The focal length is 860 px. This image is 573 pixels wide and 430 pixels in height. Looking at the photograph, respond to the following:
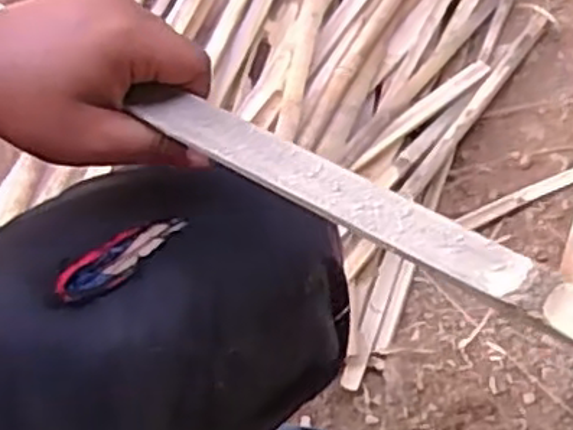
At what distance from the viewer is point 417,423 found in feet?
2.90

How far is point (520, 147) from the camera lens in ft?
3.62

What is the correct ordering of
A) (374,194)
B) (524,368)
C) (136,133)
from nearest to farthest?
(374,194) → (136,133) → (524,368)

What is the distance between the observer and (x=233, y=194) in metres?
0.47

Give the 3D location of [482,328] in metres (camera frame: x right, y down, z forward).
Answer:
(0.221, 0.128, 0.951)

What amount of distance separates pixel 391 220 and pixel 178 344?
14.3 cm

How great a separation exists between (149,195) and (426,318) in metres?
0.56

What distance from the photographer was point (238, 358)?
1.531 feet

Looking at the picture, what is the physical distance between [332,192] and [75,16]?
150 millimetres

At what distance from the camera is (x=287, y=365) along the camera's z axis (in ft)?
1.60

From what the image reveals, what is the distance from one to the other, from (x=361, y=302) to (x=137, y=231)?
0.52 m

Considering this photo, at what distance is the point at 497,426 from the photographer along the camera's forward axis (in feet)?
2.92

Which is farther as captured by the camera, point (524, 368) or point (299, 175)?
point (524, 368)

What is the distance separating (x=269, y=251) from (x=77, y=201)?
11.1cm

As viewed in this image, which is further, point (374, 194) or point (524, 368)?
point (524, 368)

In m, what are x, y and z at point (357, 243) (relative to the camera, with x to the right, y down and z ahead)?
(0.079, 0.031, 0.945)

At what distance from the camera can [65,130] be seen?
42.3 cm

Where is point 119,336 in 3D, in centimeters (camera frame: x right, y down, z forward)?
(-8.5, 6.2, 44.2)

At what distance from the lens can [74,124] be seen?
422mm

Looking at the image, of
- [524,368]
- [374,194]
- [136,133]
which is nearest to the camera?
[374,194]

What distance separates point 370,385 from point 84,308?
0.51 meters

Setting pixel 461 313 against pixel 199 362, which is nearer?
pixel 199 362

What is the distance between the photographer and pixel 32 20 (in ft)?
1.37
